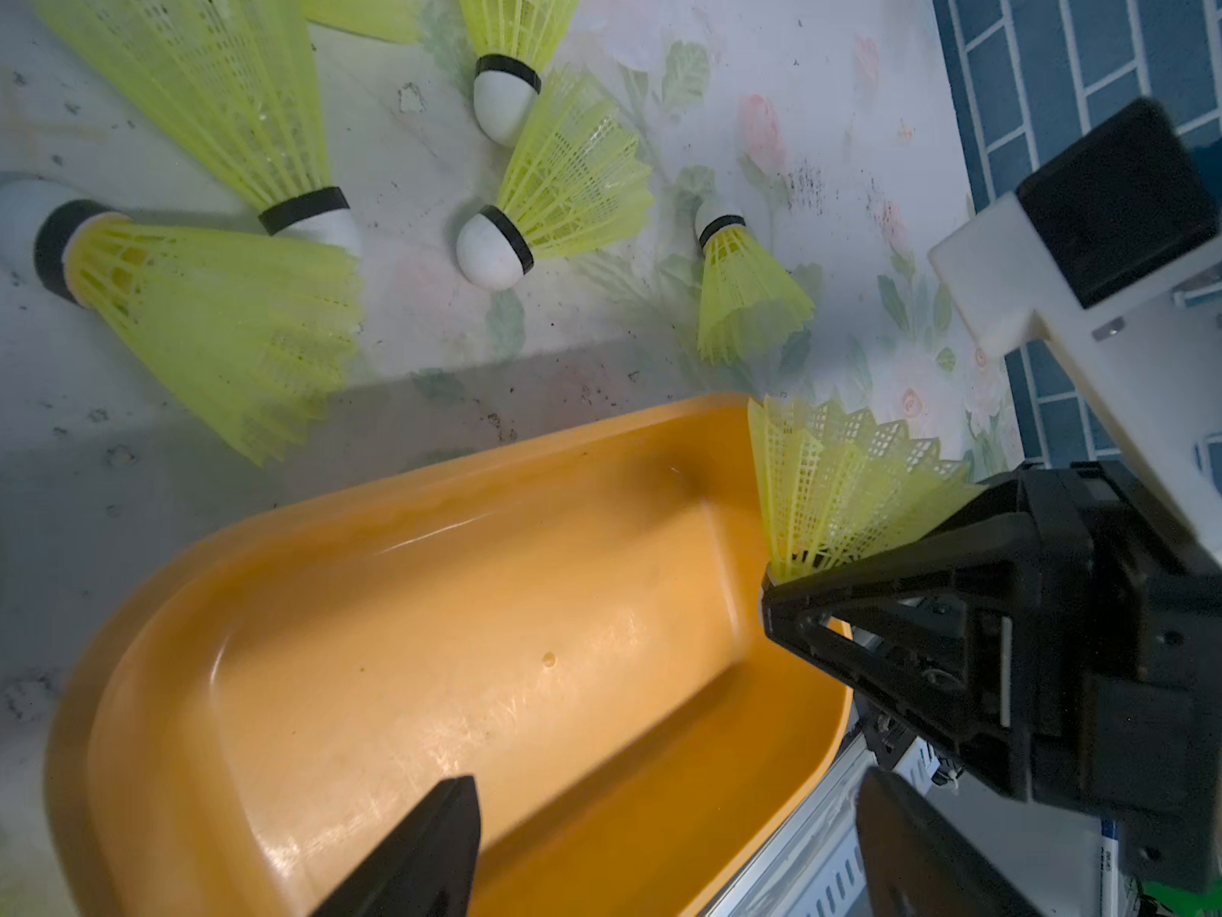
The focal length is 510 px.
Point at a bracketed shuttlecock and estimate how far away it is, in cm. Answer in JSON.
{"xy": [859, 488], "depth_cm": 16.2}
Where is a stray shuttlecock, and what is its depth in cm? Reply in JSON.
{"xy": [212, 68], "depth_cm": 13.8}
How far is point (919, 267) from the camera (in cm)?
44.6
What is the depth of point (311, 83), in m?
0.157
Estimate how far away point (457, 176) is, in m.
0.215
